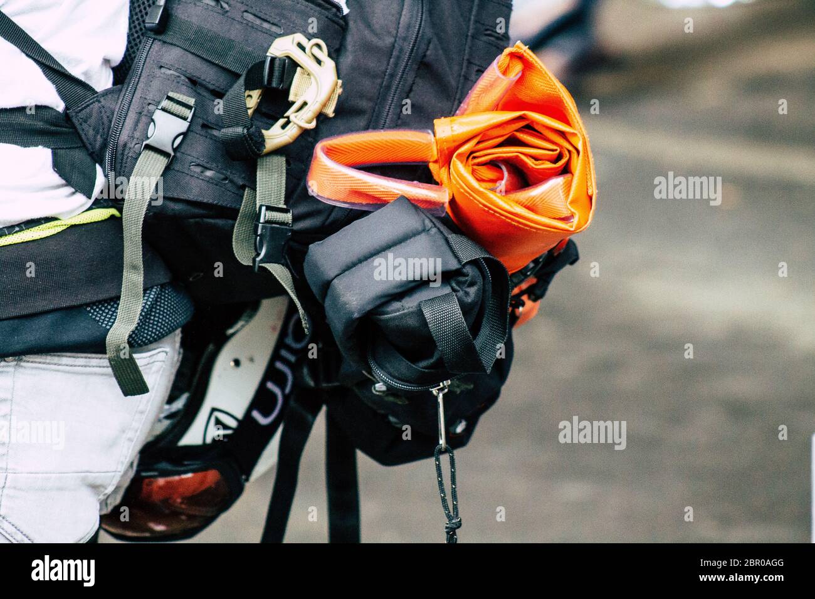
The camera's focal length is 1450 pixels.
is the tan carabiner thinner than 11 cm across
yes

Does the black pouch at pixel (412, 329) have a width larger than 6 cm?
yes

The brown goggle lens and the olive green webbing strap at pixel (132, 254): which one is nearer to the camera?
the olive green webbing strap

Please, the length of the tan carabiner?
8.2 cm

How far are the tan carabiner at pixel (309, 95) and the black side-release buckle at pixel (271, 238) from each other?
10.2 cm

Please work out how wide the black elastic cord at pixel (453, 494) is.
1.3 cm

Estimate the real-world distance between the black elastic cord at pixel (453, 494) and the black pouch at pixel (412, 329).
15.0 cm

